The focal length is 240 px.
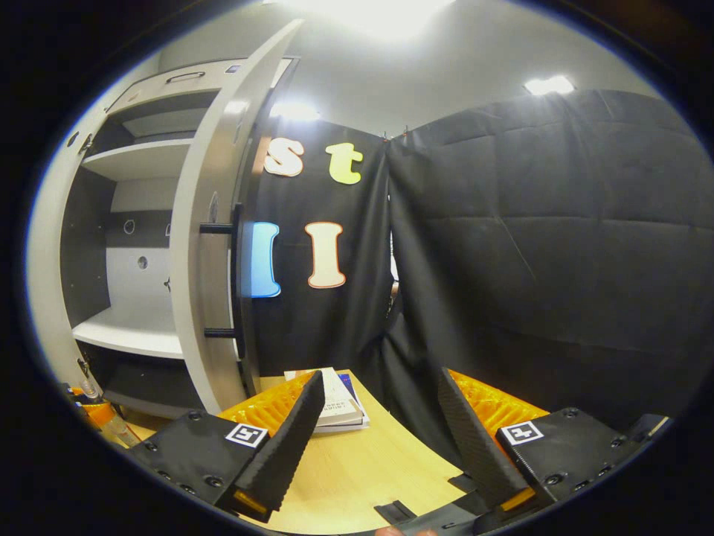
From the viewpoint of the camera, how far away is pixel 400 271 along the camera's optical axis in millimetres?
1072

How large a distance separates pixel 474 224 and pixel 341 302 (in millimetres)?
681

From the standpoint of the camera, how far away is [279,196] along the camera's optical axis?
920 mm

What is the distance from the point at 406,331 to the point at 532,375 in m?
0.602

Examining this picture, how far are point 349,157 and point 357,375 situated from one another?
50.25 inches

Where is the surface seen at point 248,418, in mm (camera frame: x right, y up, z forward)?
(-54, -79, 82)

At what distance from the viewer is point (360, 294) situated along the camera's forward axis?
1102mm

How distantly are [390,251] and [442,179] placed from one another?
1.562 feet

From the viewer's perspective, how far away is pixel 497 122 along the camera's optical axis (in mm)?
614

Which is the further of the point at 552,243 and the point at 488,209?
the point at 488,209

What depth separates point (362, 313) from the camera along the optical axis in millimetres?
1094

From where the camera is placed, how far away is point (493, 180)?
2.133 feet

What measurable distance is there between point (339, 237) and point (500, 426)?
104.6 cm

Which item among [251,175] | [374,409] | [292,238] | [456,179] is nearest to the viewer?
[251,175]

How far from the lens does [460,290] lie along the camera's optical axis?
2.527 ft

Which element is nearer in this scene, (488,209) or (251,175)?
(251,175)

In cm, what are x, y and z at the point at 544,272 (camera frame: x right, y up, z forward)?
(51.0, -0.9, 50.3)

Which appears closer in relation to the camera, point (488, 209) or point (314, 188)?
point (488, 209)

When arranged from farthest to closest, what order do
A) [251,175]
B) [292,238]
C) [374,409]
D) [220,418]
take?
[292,238] > [374,409] > [251,175] > [220,418]

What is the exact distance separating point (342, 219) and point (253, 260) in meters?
0.484

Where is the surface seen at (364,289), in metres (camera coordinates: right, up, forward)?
(0.033, -0.113, 1.109)

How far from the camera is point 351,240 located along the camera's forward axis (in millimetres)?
1109

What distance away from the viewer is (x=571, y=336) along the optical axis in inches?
16.02
